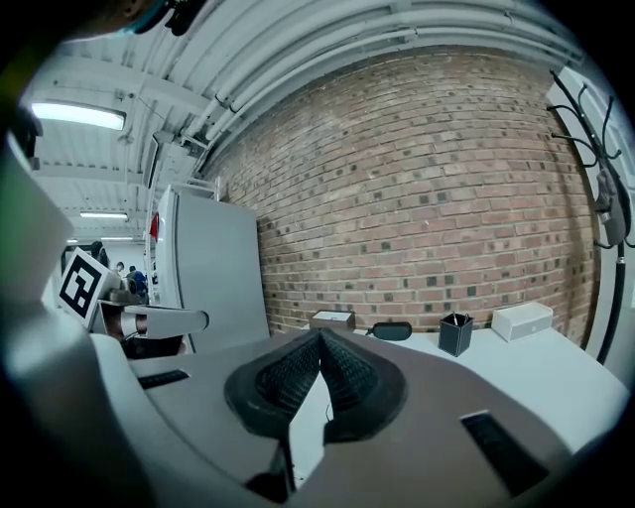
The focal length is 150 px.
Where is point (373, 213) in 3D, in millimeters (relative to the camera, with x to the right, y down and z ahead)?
(244, -190, 660)

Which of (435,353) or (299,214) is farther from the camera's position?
(299,214)

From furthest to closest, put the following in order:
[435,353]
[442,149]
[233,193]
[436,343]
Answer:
1. [233,193]
2. [442,149]
3. [436,343]
4. [435,353]

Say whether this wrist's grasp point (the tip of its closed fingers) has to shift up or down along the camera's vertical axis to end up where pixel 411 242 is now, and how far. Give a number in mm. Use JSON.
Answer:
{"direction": "up", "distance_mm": 106}

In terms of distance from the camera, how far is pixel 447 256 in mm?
515

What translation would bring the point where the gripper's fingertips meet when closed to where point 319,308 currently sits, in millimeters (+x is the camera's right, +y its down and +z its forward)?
(2, 246, 705)

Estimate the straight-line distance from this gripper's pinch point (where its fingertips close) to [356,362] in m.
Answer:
0.045

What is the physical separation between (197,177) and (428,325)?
285.8 cm

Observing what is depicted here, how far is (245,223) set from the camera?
0.858 m

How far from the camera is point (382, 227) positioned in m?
0.644

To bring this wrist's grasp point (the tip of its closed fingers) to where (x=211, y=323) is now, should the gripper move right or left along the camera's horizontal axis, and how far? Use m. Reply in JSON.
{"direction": "left", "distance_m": 0.531}

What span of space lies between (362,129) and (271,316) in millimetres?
1305

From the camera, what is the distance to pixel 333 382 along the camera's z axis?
0.279 ft

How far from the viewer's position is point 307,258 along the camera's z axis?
84.0 centimetres

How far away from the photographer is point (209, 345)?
22.47 inches

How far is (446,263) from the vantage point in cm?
51.8

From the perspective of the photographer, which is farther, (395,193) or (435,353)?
(395,193)

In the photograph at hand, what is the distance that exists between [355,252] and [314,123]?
34.33 inches

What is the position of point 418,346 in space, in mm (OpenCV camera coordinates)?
(374, 354, 463)

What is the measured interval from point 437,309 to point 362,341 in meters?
0.677

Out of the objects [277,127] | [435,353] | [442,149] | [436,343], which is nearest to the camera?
[435,353]

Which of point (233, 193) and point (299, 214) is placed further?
point (233, 193)

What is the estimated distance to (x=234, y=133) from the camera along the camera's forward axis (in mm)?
1243

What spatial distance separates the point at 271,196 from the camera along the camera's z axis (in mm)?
964

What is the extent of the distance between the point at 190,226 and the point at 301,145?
0.800 m

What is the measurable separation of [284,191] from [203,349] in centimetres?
99.1

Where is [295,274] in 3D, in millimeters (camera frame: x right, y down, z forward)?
(-154, 117, 884)
